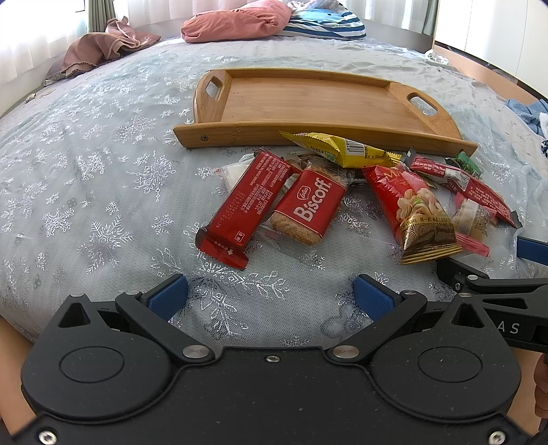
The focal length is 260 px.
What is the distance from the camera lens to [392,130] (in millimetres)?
245

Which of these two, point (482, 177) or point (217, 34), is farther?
point (217, 34)

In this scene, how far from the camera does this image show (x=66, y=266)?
0.137 meters

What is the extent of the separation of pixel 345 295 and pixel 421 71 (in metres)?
0.907

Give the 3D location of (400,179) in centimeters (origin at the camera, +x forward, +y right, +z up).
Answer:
(16.8, 9.3, 2.6)

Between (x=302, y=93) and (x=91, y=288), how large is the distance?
36.4cm

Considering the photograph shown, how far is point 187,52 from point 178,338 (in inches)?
37.36

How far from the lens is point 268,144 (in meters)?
0.251

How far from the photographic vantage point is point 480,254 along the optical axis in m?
0.152

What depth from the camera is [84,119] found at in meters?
0.327

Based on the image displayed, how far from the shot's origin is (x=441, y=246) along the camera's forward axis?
146 mm

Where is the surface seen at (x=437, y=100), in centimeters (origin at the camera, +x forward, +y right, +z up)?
(42.4, 35.3, 24.7)

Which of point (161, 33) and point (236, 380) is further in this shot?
point (161, 33)

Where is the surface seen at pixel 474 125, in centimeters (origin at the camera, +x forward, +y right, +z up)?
(36.5, 40.0, 18.0)

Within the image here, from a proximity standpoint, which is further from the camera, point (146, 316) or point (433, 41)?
point (433, 41)

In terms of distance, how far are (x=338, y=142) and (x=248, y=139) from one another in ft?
0.323

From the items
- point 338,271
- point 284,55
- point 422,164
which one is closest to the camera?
point 338,271

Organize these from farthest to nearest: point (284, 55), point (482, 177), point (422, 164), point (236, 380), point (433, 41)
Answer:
point (433, 41) → point (284, 55) → point (482, 177) → point (422, 164) → point (236, 380)

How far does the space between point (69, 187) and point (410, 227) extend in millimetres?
302

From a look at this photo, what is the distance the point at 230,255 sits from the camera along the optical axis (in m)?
0.153

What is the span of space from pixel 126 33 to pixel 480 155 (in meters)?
1.684

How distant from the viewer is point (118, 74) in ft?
1.784

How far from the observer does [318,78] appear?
1.384 feet
